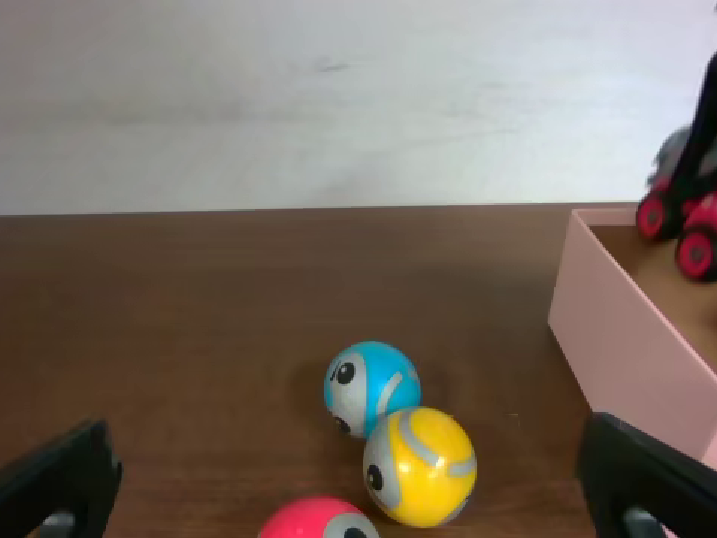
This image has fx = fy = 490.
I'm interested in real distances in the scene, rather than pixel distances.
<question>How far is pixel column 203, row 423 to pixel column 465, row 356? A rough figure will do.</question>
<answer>Approximately 0.20 m</answer>
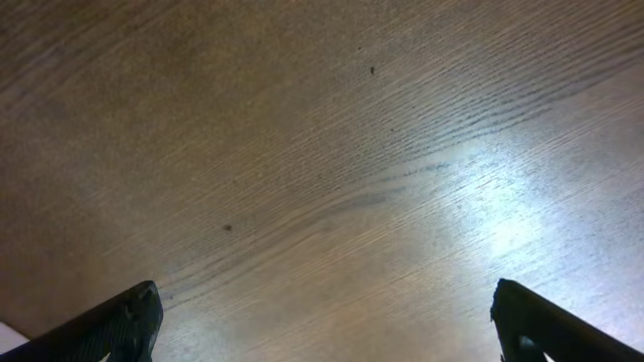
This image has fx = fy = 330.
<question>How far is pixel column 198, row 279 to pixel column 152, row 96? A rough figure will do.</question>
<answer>Approximately 0.14 m</answer>
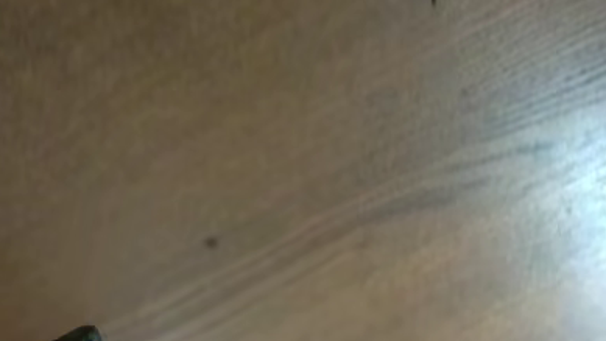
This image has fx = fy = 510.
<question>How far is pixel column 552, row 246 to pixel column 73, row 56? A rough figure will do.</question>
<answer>Approximately 0.23 m</answer>
